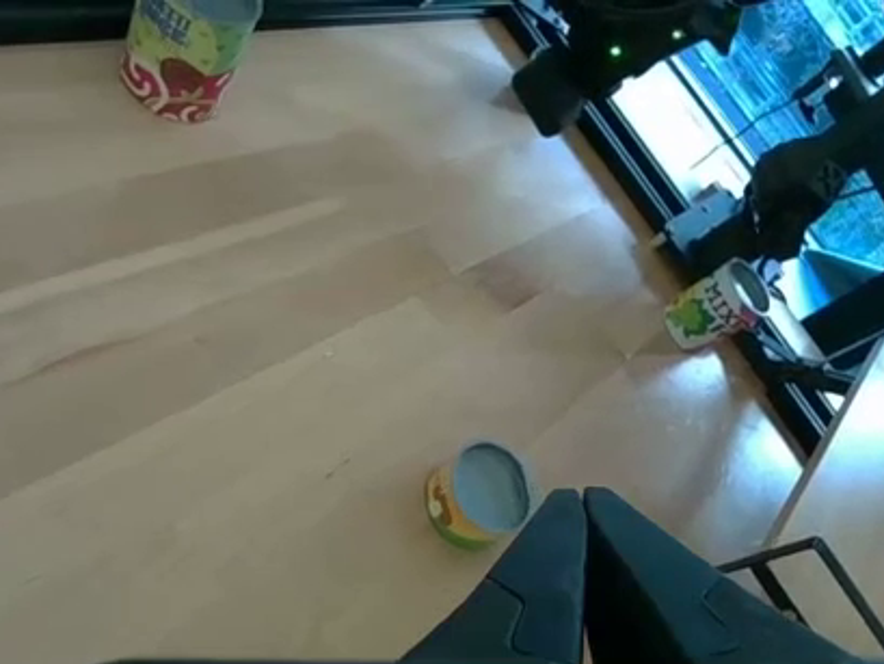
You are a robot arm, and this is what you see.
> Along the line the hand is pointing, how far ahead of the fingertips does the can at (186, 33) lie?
approx. 355mm
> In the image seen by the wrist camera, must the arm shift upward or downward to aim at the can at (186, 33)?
up
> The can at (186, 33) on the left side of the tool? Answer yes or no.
yes
